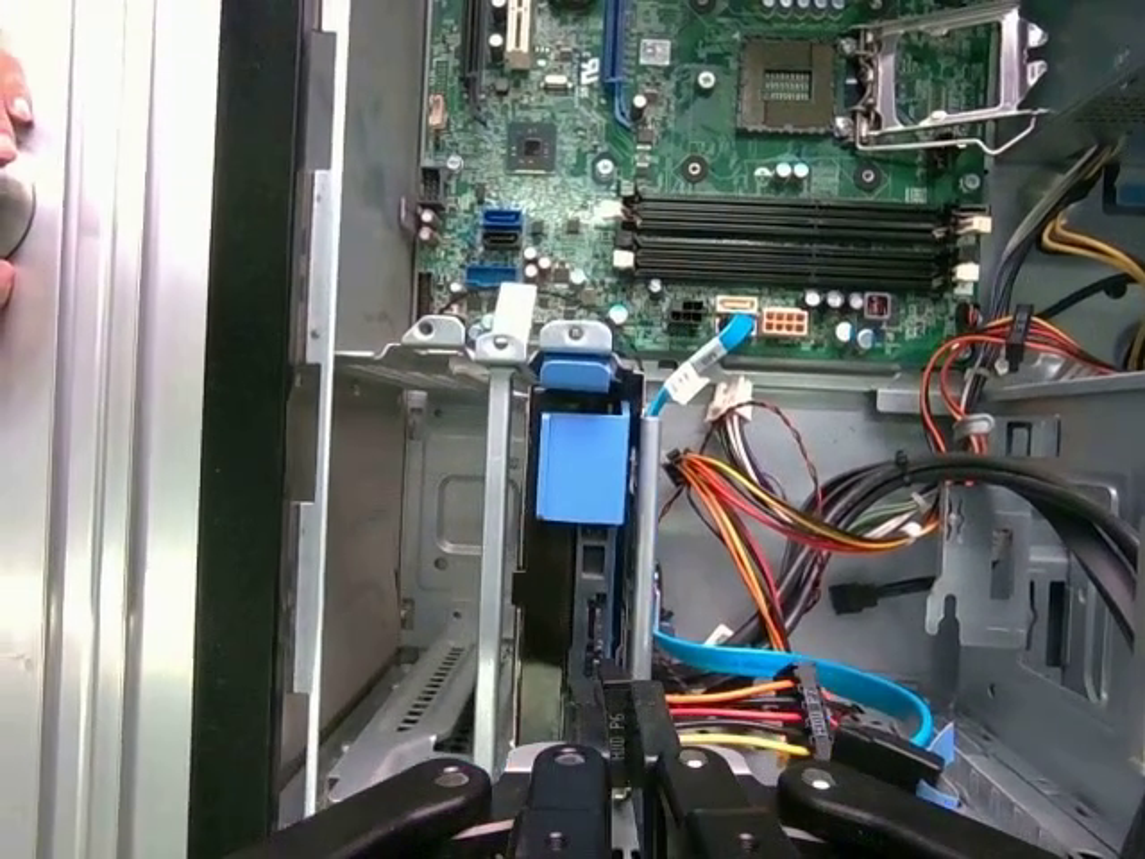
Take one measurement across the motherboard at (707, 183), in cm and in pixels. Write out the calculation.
Physical span ≈ 24.1 cm
Opposite edges: (421, 183), (983, 183)
Span in the image = 983 - 421 = 562 px
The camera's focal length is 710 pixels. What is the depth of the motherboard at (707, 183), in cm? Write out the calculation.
Depth = focal length × physical span / span in the image = 710 × 24.1 / 562 = 30.4 cm
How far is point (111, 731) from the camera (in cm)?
33.9
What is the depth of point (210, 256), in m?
0.16
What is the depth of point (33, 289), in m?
0.34
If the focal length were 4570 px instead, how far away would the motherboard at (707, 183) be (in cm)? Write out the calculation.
Depth = focal length × physical span / span in the image = 4570 × 24.1 / 562 = 196.0 cm
